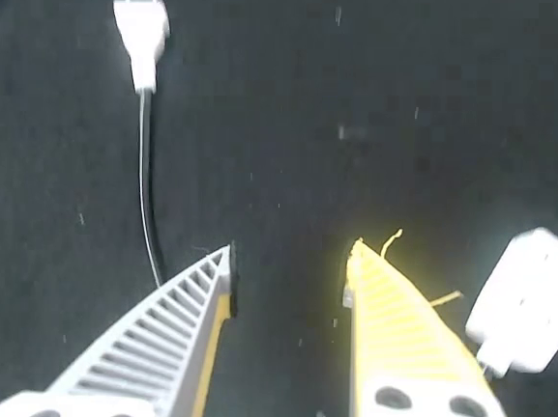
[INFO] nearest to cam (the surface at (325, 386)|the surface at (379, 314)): surface at (379, 314)
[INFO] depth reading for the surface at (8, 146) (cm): 19.5
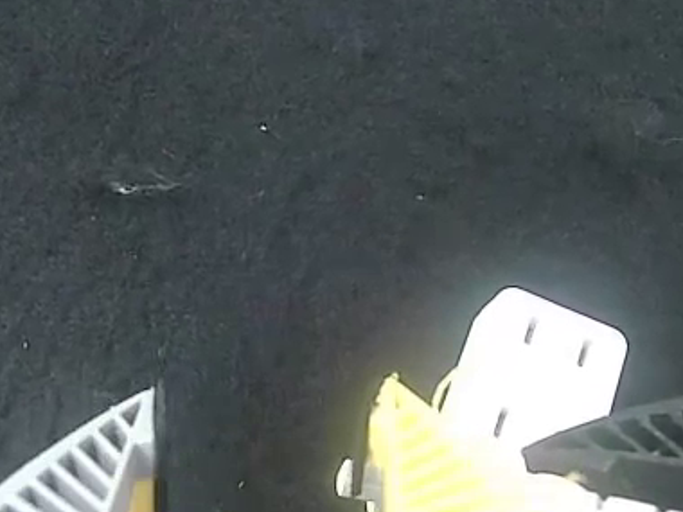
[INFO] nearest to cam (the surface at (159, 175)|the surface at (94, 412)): surface at (94, 412)
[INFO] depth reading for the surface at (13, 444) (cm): 16.8
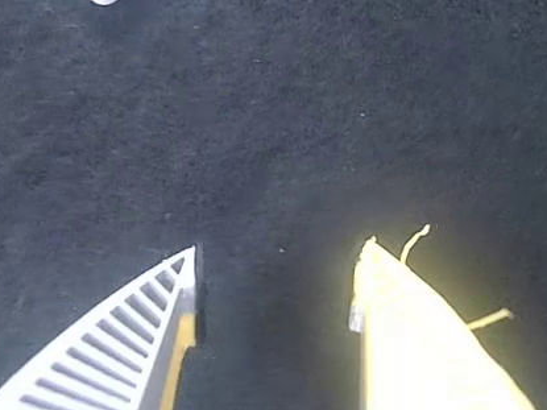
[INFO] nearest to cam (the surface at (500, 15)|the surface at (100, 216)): surface at (100, 216)
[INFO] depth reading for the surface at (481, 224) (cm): 17.3
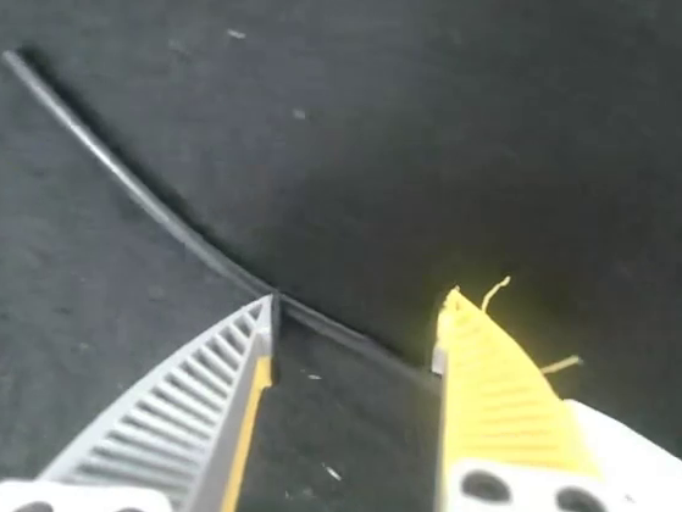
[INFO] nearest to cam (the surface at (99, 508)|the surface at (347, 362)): surface at (99, 508)
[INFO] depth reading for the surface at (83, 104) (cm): 10.0
